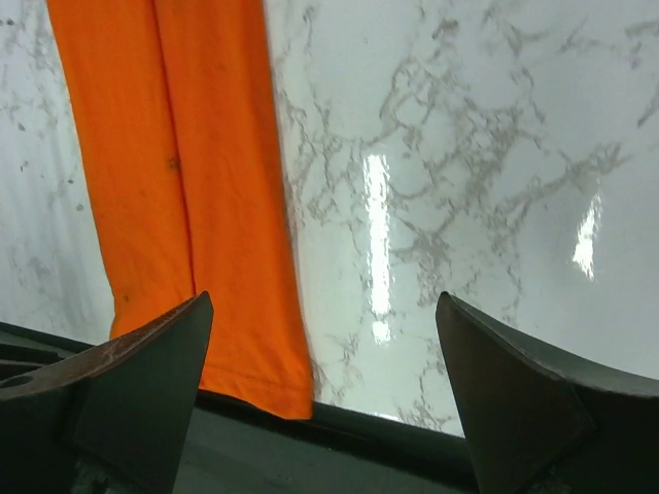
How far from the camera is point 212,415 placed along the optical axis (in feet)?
1.110

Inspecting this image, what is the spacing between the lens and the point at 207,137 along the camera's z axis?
0.902 ft

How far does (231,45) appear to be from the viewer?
25.0cm

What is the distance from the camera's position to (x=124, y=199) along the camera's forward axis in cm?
32.9

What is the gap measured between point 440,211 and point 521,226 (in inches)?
1.63

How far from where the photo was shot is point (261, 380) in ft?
0.960

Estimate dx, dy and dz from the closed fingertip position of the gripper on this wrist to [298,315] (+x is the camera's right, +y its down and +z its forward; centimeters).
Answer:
(-1.8, 2.5, 12.6)

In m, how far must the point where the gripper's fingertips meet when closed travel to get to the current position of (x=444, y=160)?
0.112

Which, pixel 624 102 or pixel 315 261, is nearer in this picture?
pixel 624 102

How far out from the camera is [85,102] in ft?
1.066

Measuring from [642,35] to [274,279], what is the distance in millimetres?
226

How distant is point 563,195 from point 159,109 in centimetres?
26.4

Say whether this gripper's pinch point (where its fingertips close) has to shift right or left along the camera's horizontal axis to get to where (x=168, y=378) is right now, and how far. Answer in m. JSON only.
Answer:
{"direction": "left", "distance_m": 0.042}

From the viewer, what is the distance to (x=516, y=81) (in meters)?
0.190

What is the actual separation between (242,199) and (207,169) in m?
0.036

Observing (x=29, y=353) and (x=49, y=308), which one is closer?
(x=29, y=353)

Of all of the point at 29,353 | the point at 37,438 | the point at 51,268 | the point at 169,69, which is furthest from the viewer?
the point at 51,268

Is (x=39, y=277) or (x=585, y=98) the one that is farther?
(x=39, y=277)

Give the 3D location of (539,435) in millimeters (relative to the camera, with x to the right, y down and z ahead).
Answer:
(42, 37, 78)

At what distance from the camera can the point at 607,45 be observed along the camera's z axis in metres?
0.172

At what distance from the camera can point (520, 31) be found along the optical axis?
185 mm

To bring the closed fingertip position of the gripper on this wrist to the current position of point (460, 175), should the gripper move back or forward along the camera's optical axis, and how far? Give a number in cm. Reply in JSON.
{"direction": "forward", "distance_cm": 6.1}

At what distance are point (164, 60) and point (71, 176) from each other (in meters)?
0.160

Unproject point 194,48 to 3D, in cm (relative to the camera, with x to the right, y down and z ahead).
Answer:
(-8.8, -13.1, 26.3)

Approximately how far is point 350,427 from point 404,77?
0.746ft

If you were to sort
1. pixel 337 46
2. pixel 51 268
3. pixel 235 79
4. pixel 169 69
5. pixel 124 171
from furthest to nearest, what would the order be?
1. pixel 51 268
2. pixel 124 171
3. pixel 169 69
4. pixel 235 79
5. pixel 337 46

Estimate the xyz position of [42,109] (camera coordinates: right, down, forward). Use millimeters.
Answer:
(-259, -126, 362)
